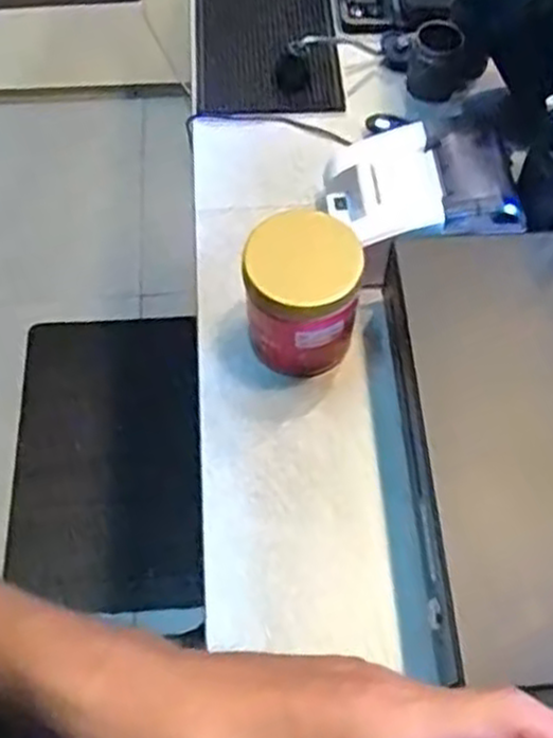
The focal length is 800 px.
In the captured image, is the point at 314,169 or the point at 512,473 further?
the point at 314,169

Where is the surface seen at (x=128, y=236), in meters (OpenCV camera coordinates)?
(-0.348, -0.315, 1.916)

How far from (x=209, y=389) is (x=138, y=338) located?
42.48 inches

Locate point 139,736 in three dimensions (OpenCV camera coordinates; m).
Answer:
(-0.041, 0.110, 0.244)

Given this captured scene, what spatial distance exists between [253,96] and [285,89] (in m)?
0.03

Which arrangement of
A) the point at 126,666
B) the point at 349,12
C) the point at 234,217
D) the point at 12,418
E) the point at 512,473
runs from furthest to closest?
the point at 12,418 > the point at 349,12 > the point at 234,217 > the point at 512,473 > the point at 126,666

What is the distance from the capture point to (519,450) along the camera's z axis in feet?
1.82

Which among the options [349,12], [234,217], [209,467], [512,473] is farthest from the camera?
[349,12]

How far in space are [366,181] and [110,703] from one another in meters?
0.53

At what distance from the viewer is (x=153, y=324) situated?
1739mm

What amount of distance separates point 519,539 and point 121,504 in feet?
4.10

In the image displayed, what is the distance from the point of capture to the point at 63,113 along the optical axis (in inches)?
78.97

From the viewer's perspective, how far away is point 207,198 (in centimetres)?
74.6

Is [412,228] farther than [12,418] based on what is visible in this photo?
No

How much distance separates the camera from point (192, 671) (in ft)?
0.86

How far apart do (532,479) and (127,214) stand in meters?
1.55

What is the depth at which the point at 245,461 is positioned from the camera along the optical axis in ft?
2.06

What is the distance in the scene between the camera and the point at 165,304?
1770mm

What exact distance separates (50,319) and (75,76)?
0.70 meters

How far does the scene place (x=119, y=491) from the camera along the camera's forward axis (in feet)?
5.50

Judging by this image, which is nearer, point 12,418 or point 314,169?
point 314,169

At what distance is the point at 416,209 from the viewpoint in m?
0.65

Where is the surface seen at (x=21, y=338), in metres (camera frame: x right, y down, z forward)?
(-0.543, -0.066, 1.742)
